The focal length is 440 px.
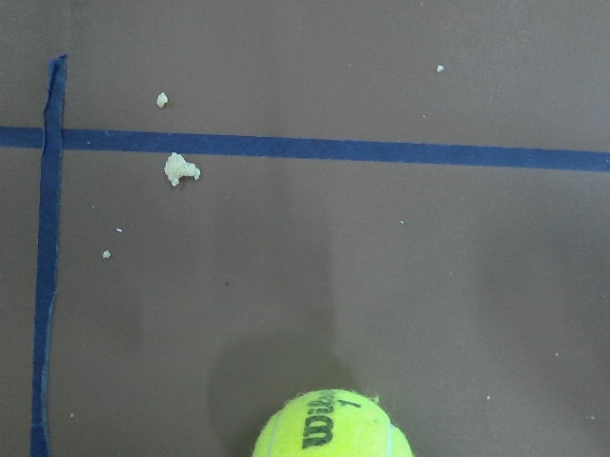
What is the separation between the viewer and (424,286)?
218mm

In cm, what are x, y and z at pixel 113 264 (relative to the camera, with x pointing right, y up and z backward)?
(-9.2, -1.6, -21.2)

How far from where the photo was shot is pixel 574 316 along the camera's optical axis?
0.725 ft

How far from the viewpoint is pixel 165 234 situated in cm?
21.3

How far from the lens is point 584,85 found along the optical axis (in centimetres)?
22.1

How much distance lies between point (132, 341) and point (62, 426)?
5.2 cm

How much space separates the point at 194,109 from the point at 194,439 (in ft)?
0.52

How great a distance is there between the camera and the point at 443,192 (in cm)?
21.9

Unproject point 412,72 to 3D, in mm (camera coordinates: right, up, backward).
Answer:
(53, 78, -218)

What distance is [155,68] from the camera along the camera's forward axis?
213mm

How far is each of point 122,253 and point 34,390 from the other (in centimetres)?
7.7

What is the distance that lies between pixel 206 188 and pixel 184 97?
45 millimetres

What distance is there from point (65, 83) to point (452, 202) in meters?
0.20

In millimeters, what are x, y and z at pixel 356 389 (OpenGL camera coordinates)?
(25, -78, -216)

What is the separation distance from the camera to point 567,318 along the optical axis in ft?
0.72

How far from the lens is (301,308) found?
216mm

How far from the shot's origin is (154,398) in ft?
0.70

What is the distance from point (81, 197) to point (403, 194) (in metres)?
0.16
